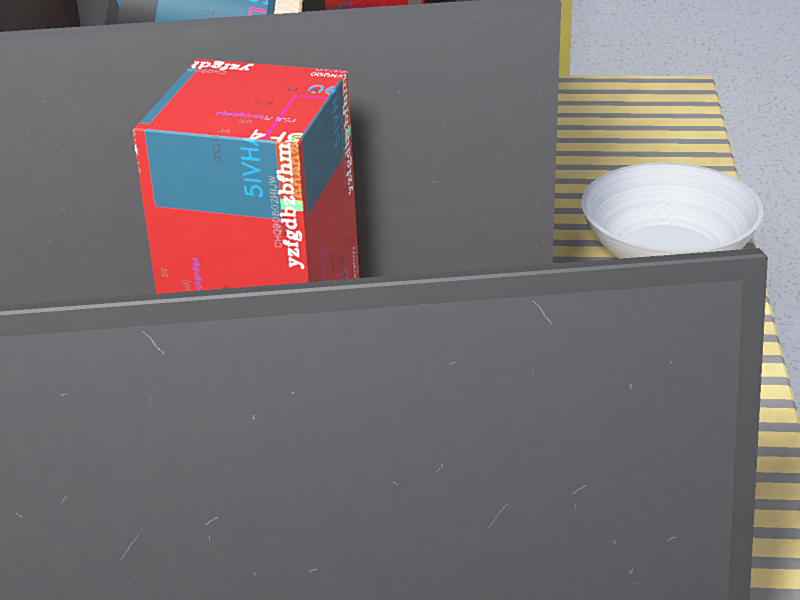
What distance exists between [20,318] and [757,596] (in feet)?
1.206

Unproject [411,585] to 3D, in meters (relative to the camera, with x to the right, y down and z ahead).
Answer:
(0.004, 0.111, 0.555)

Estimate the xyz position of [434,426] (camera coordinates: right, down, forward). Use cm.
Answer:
(1.3, 4.7, 53.0)

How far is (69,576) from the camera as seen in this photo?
541 mm

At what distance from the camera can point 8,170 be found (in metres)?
0.723

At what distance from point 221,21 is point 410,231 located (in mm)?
152

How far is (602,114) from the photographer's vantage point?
109.3 centimetres

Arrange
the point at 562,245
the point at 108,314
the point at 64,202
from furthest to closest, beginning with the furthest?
1. the point at 562,245
2. the point at 64,202
3. the point at 108,314

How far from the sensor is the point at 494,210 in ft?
2.508

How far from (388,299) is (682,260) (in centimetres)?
10.7

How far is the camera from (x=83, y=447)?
0.521 m

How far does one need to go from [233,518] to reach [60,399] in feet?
0.259

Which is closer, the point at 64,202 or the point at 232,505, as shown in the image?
the point at 232,505

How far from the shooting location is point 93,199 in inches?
29.00

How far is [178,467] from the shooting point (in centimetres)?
52.7

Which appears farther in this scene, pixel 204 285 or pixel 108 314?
pixel 204 285

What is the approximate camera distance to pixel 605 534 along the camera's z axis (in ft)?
1.818
